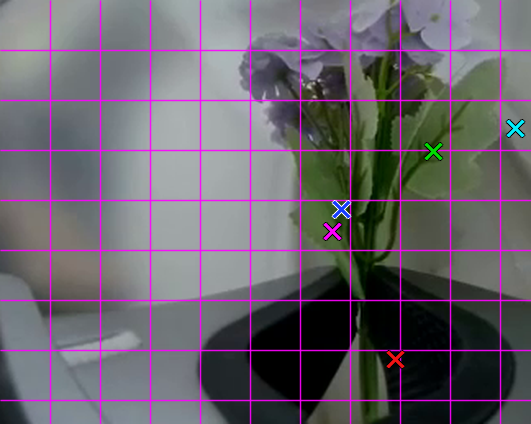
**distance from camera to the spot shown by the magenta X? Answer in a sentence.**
In this image, the depth of the spot shown by the magenta X is roughly 9.9 cm.

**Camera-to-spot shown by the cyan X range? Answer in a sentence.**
Seen from the camera, the spot shown by the cyan X lies at a depth of 12.9 cm.

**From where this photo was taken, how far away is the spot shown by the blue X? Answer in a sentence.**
The camera sees the spot shown by the blue X at a depth of 9.8 cm.

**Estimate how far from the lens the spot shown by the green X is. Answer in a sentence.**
Relative to the camera, the spot shown by the green X sits at a depth of 8.0 cm.

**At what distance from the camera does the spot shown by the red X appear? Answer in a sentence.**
The spot shown by the red X lies at roughly 9.1 cm from the camera.

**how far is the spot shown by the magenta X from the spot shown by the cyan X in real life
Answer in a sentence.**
The distance from the spot shown by the cyan X to the spot shown by the magenta X is 19.6 cm.

